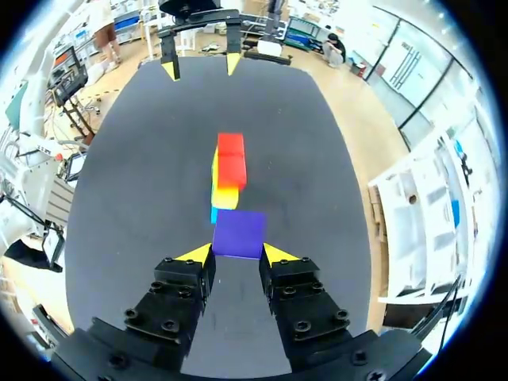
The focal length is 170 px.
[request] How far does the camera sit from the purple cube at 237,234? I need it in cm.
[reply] Somewhere near 9.6 cm.
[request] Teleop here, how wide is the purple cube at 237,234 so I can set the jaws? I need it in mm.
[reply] That'd be about 30 mm.
